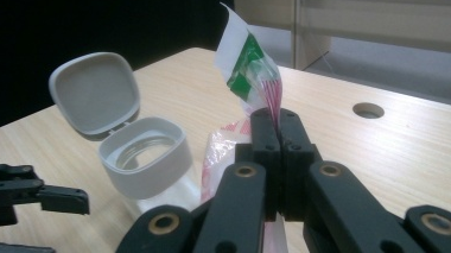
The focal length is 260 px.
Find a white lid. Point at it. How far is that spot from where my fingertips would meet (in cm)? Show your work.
Where the fingertips would meet: at (268, 125), depth ≈ 11.2 cm
White lid: at (93, 88), depth ≈ 24.9 cm
Forward = object depth - fingertip depth = 24.9 - 11.2 = 13.7 cm
Right of the fingertips ≈ -15.9 cm
Down from the fingertips ≈ -2.8 cm
Distance = √(forward² + right² + down²) = √(13.7² + (-15.9)² + (-2.8)²) = 21.2 cm
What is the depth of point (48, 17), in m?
0.82
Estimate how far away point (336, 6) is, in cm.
159.9
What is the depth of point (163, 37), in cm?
121.1
